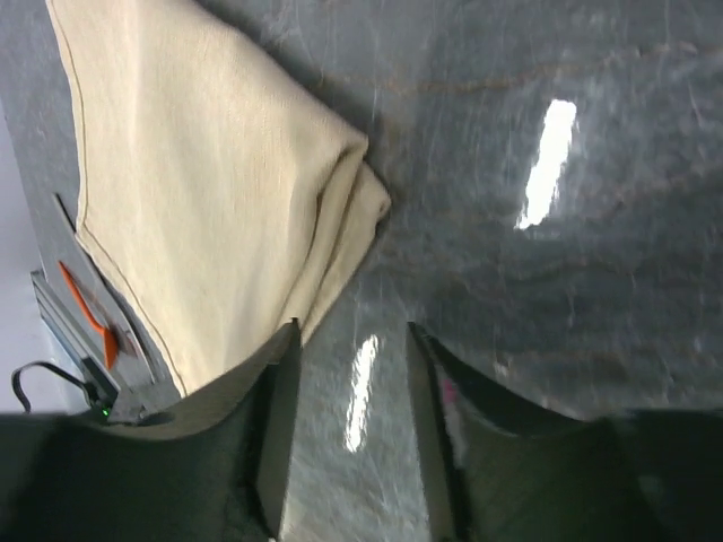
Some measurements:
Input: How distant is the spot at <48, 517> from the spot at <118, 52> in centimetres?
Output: 27.5 cm
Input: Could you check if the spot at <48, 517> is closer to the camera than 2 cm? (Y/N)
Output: N
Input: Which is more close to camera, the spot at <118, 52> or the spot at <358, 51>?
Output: the spot at <358, 51>
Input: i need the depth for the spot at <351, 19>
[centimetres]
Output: 13.8 cm
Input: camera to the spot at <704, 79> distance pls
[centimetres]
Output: 8.6 cm
